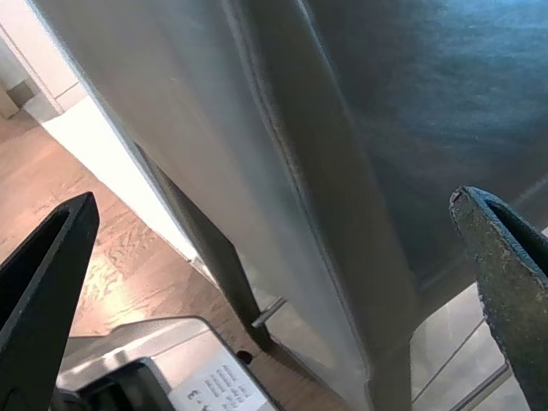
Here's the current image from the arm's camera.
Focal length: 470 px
Using depth, how far is point (252, 328) from the thin metal footrest at (465, 406)? A rough figure will do. Tell me briefly.
=> Roughly 38 cm in a straight line.
What's the as-the-crow-flies distance from point (76, 403) to point (28, 139)? A rough figure will do. Tell me briefly.
=> 139 cm or so.
the thin metal footrest at (465, 406) further from lens than point (141, 306)
Answer yes or no.
=> no
So how far away from us is point (252, 328) in this picture? A rough figure will do. Tell me briefly.
=> About 88 cm.
